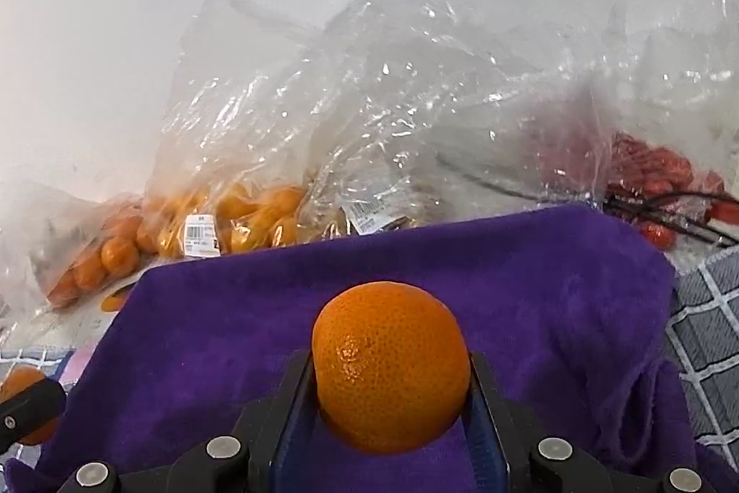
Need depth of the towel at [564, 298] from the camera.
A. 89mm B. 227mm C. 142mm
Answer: B.
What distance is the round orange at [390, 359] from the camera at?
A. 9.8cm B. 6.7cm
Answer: A.
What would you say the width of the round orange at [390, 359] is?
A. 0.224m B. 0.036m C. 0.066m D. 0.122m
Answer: B.
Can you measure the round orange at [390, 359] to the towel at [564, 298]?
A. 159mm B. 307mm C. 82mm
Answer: A.
